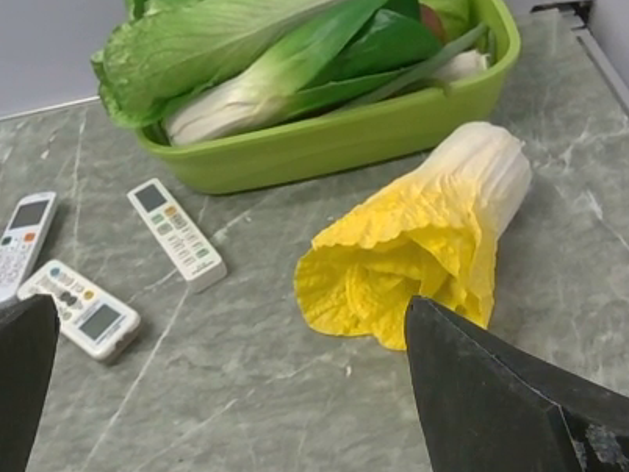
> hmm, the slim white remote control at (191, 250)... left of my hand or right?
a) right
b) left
b
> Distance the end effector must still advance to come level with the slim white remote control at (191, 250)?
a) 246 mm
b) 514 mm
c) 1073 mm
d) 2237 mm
a
